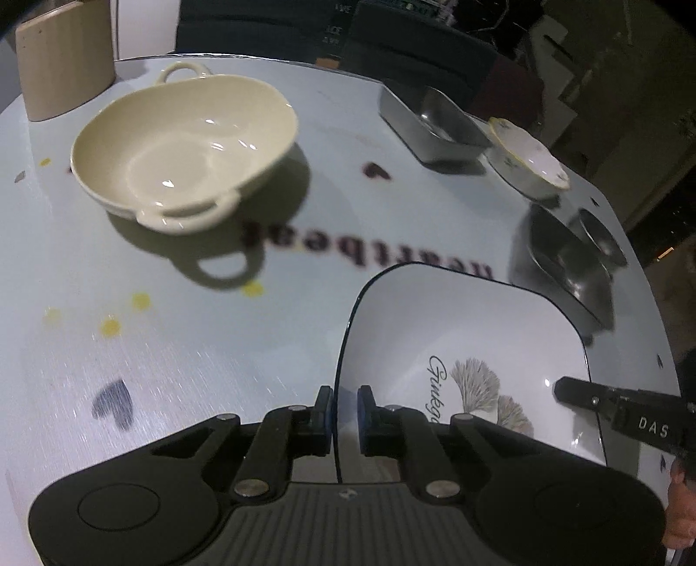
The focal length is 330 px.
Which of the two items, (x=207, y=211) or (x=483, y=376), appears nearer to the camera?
(x=207, y=211)

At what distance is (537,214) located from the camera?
29.2 centimetres

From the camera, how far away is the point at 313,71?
0.377 metres

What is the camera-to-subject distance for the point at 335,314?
0.218 meters

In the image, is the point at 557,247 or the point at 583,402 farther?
the point at 557,247

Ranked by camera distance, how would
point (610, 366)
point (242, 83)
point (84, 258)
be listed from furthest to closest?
point (610, 366) → point (242, 83) → point (84, 258)

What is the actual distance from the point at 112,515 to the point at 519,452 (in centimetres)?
9.8

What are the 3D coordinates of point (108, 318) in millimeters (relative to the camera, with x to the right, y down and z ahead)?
(-154, 0, 169)

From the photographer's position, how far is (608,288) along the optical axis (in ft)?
0.909

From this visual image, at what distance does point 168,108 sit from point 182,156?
0.176 ft

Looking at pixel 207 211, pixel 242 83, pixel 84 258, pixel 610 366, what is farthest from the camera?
pixel 610 366

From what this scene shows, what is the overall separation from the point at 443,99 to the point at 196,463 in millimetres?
468

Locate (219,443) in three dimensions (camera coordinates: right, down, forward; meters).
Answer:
(-0.034, 0.034, 0.078)

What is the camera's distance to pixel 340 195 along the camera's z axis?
26.9 cm

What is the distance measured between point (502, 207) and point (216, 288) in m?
0.329

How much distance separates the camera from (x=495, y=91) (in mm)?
1370

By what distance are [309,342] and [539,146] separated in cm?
48.7

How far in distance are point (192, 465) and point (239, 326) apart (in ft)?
0.450

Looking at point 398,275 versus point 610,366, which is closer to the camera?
point 398,275

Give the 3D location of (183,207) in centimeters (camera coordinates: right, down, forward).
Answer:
(-9.2, -6.2, 15.8)

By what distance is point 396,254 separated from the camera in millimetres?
257

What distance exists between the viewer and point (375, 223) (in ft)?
0.871

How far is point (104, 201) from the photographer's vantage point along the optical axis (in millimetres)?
145
